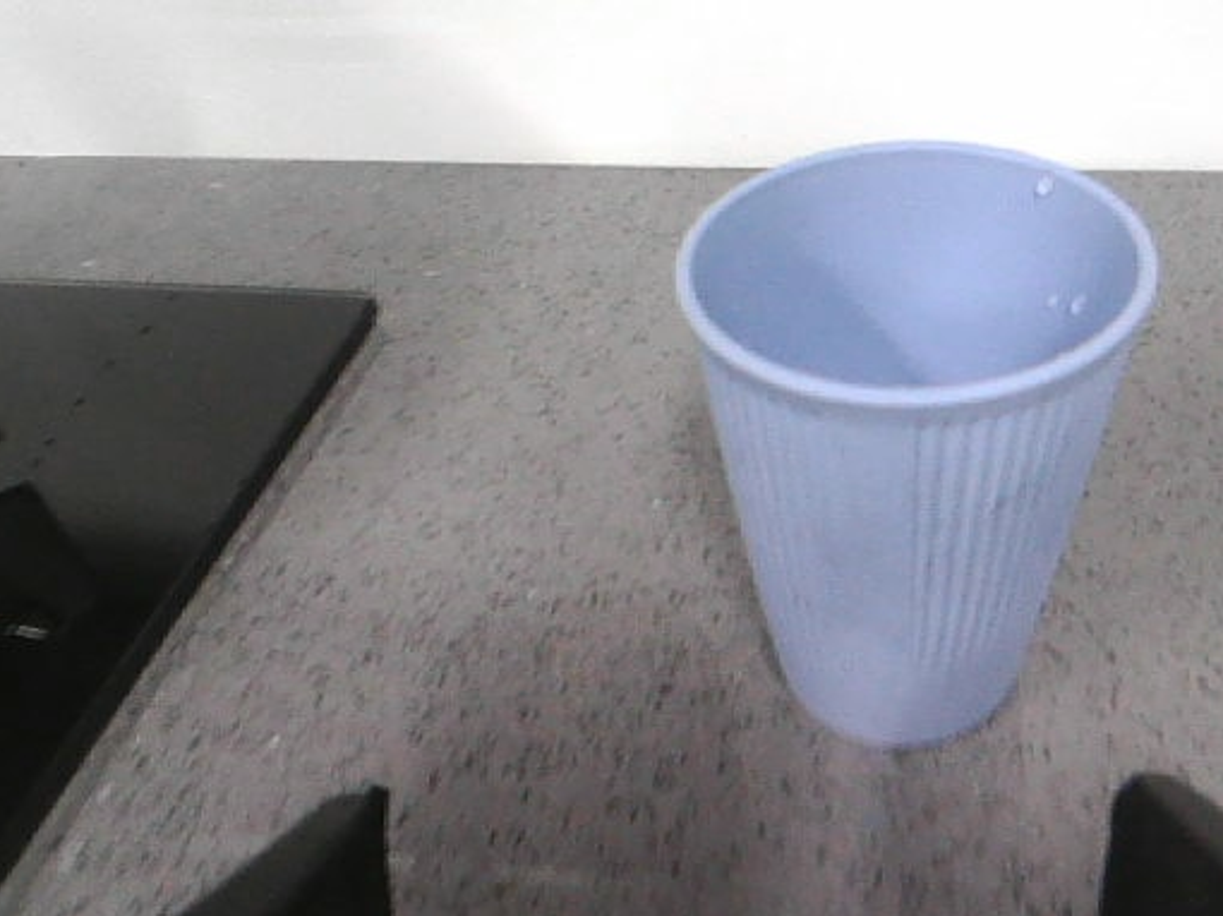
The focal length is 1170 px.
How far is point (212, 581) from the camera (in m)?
0.327
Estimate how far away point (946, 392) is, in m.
0.188
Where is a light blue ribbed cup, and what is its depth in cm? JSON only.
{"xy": [917, 317], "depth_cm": 25.6}
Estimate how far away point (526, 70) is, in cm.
45.5
